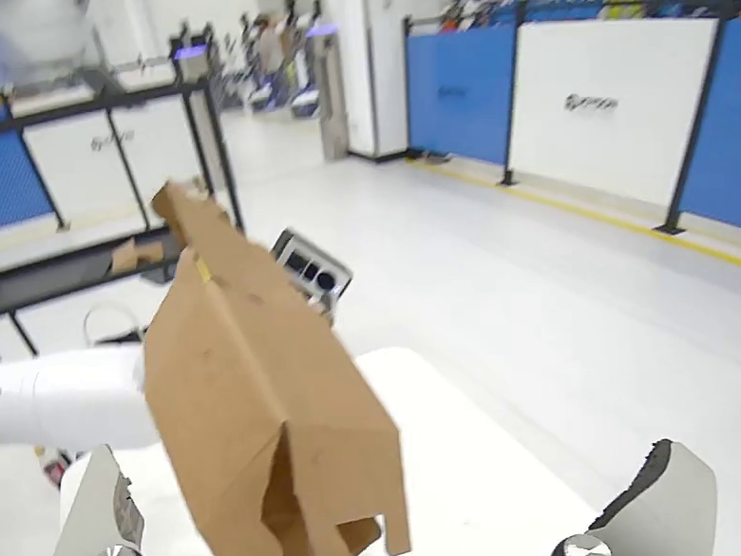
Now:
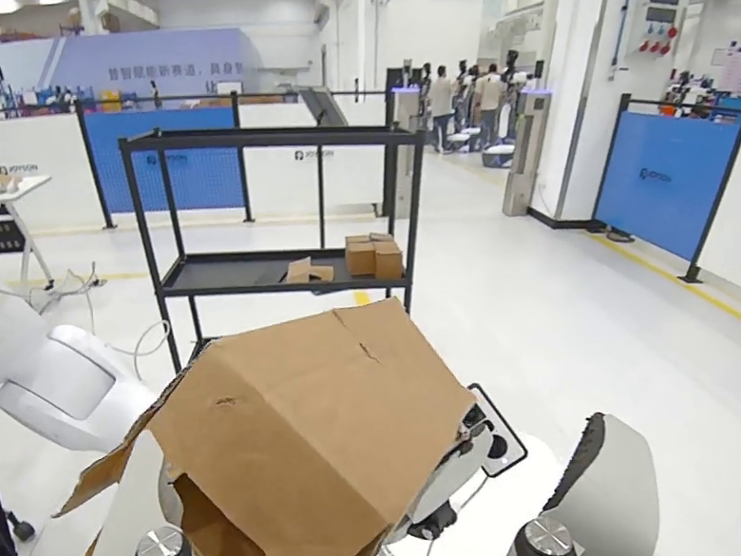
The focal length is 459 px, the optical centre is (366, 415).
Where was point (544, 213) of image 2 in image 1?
[363, 152]
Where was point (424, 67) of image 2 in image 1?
[206, 29]
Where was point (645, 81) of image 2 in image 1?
[420, 1]
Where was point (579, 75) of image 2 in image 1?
[357, 7]
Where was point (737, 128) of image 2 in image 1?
[512, 28]
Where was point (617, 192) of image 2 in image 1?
[424, 115]
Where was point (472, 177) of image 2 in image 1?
[286, 132]
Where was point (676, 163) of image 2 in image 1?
[471, 77]
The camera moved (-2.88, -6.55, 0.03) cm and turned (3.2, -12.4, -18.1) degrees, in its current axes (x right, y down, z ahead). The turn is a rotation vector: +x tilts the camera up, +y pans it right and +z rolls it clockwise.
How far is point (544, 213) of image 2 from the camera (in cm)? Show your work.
Match in image 1: (363, 152)
Lens distortion: too large to triangulate
Estimated depth: about 393.7 cm
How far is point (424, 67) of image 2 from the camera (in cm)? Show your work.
Match in image 1: (206, 29)
Lens distortion: too large to triangulate
Estimated depth: about 450.9 cm
